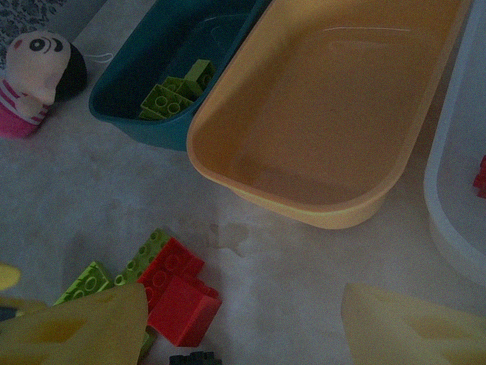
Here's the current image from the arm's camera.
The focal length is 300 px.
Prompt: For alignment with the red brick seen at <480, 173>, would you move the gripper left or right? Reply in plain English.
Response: I'm going with right.

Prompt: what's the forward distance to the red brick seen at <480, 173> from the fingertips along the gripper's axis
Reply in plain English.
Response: 10.4 centimeters more.

